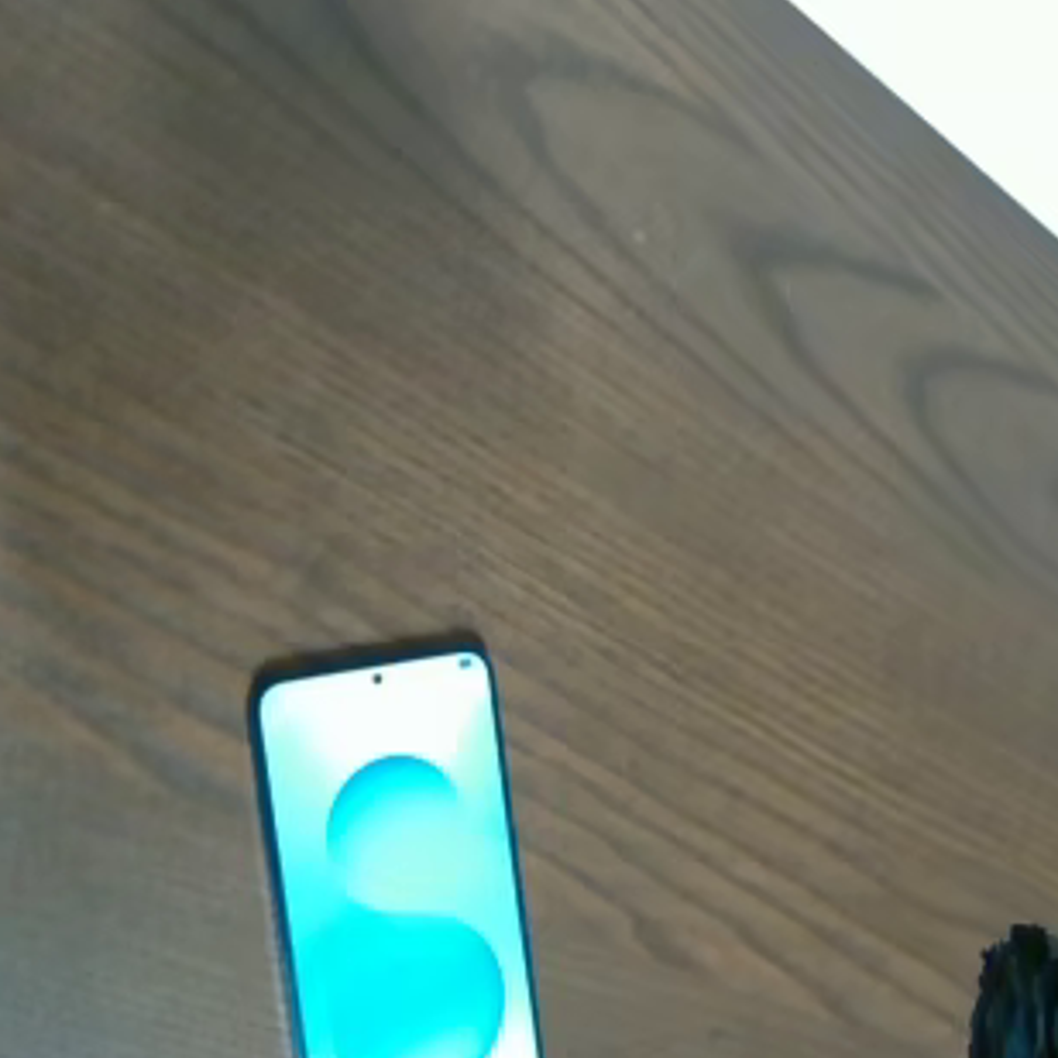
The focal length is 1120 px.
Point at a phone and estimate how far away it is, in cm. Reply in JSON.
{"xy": [376, 726], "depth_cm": 32.3}
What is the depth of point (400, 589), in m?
0.337
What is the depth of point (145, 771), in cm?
30.0
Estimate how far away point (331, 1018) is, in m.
0.312
